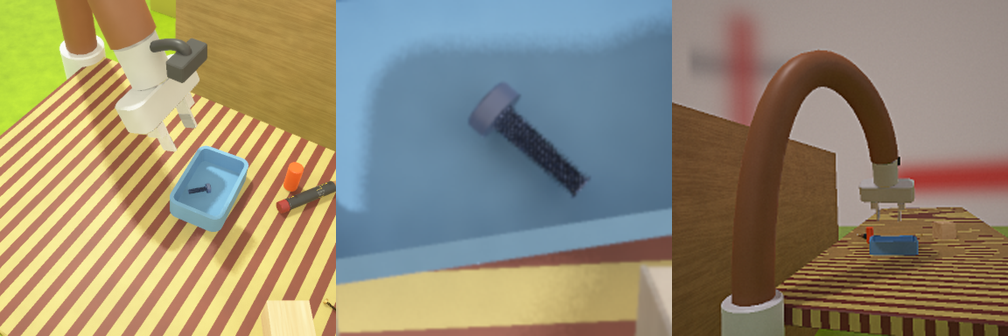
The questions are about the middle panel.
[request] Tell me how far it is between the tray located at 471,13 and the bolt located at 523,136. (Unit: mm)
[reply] about 40 millimetres
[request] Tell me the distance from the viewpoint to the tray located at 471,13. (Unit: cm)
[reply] about 22.7 centimetres
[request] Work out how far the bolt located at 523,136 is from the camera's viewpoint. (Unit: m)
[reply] about 0.212 metres
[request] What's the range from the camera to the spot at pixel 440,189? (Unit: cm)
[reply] about 22.2 centimetres
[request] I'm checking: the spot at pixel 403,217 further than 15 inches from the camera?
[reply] no
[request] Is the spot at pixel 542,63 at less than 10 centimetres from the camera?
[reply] no
